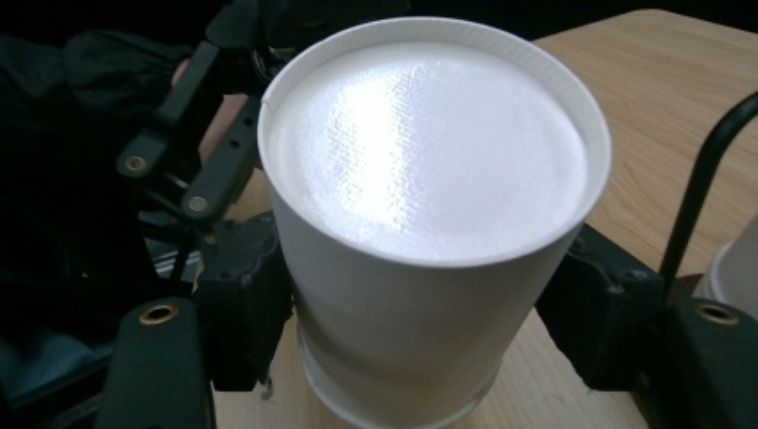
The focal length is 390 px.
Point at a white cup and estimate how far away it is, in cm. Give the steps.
Position in the image: (435, 140)
Edges: (283, 249), (604, 185)
Apparent size = √((604 - 283)² + (249 - 185)²) = 327 px
Physical size ≈ 5.4 cm
Distance from the camera = focal length × physical size / apparent size = 390 × 5.4 / 327 = 6.4 cm
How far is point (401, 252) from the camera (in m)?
0.058
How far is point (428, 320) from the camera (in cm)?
6.3
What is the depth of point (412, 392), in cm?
8.2
